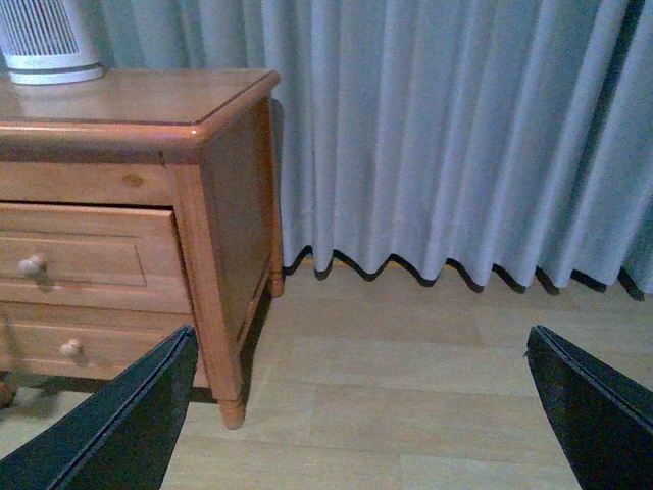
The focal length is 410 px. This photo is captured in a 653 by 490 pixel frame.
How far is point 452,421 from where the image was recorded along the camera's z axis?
27.33 inches

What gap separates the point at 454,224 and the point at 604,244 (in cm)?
35.5

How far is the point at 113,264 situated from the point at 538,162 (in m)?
0.84

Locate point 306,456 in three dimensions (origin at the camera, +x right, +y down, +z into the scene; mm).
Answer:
(-32, 327, 639)

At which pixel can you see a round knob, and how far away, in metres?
(32,266), 0.496 metres

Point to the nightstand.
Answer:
(230, 194)

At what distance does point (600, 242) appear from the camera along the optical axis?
3.151ft

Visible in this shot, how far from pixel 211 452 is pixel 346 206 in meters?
0.59

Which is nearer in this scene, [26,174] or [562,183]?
[26,174]

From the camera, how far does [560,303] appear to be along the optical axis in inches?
37.82

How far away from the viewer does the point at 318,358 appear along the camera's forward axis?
0.82 meters

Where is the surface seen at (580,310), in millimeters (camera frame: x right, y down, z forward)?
(591, 142, 941)

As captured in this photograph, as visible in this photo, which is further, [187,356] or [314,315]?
[314,315]

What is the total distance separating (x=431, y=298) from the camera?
0.98 meters

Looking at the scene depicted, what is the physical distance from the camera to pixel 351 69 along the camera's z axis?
807 mm

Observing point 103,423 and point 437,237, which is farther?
point 437,237

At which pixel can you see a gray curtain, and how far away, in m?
(460, 133), 0.836 m

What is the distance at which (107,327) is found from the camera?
21.88 inches

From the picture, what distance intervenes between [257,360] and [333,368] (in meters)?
0.15

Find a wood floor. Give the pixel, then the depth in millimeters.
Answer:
(408, 388), 756 millimeters

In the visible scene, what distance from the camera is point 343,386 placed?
2.487ft
